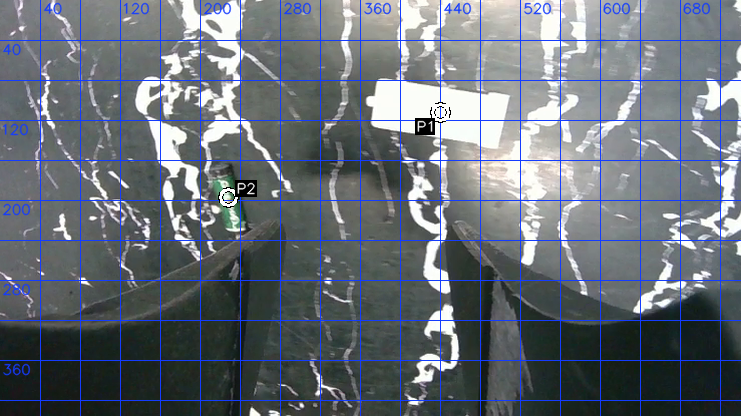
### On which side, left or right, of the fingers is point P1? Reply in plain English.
right

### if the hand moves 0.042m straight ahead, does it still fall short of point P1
Yes.

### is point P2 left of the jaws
Yes.

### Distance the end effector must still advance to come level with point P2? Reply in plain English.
Point P2: 0.060m.

